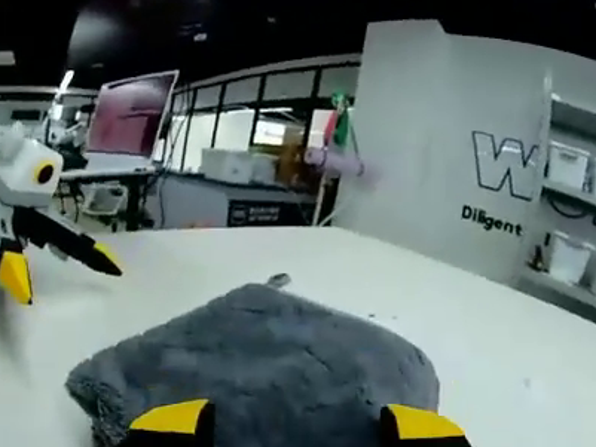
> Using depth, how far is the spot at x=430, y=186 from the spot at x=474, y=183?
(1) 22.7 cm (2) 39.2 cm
(2) 39.2 cm
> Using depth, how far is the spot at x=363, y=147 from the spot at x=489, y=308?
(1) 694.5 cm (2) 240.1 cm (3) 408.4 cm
(2) 240.1 cm
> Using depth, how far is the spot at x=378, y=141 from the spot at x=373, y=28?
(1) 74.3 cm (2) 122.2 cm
(2) 122.2 cm
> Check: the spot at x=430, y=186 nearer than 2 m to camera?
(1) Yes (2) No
(2) No
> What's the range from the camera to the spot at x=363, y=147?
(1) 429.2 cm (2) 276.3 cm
(2) 276.3 cm
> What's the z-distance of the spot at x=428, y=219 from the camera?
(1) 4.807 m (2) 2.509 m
(2) 2.509 m
